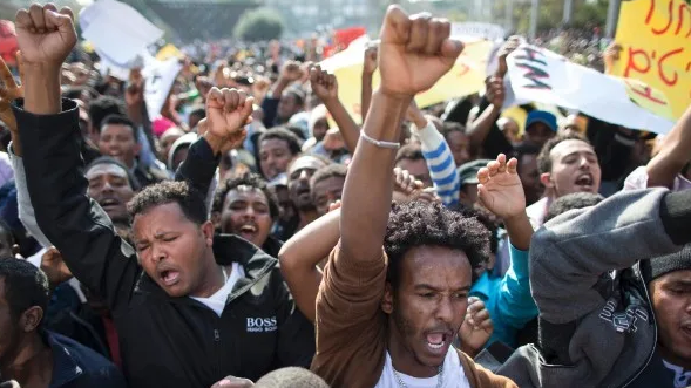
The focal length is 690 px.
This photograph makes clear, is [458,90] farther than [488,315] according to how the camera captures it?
Yes

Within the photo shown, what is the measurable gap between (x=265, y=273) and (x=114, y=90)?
24.7ft

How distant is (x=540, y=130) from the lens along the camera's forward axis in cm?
553

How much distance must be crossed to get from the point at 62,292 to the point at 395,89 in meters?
1.96

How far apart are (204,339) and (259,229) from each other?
112cm

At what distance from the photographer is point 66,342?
2317 millimetres

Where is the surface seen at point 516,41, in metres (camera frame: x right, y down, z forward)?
(1.30, -1.16, 5.21)

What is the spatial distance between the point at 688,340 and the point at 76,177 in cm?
195

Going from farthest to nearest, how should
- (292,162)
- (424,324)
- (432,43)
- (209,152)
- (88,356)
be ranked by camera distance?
(292,162) > (209,152) > (88,356) > (424,324) > (432,43)

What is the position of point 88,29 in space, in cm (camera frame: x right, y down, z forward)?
(-277, -177, 741)

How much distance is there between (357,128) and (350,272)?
2217mm

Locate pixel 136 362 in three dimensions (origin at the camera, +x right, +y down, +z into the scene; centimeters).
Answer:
(-69, 56, 226)

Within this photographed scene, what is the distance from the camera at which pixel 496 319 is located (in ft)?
8.62

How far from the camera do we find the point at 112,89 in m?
9.21

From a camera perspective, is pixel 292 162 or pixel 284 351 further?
pixel 292 162

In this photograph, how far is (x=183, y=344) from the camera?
2264 millimetres

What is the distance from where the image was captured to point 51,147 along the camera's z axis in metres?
2.12

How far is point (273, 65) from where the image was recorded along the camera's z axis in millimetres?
15285

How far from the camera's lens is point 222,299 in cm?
237

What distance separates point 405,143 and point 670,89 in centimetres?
186

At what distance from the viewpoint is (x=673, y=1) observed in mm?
4850

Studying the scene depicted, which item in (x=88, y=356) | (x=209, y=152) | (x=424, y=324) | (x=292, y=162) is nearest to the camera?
(x=424, y=324)

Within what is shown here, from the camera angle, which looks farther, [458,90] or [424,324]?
[458,90]
